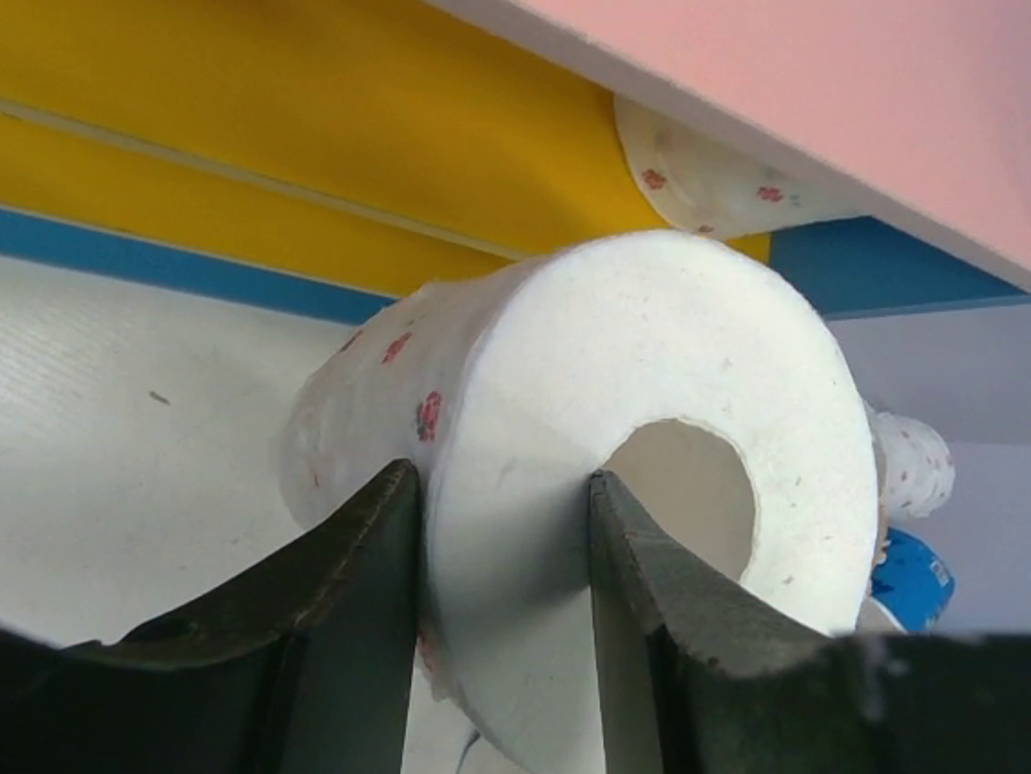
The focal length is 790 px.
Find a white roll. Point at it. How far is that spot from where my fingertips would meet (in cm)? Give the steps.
Where the fingertips would meet: pixel (506, 483), depth ≈ 14.9 cm
White roll: pixel (636, 348), depth ≈ 13.8 cm
Ahead = object depth − fingertip depth = 13.8 − 14.9 = -1.1 cm
Right of the fingertips ≈ 2.3 cm
Down from the fingertips ≈ -2.5 cm
Total distance = √(ahead² + right² + down²) = √((-1.1)² + 2.3² + (-2.5)²) = 3.6 cm
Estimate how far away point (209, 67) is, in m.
0.228
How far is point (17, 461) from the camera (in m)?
0.430
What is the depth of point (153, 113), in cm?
21.9
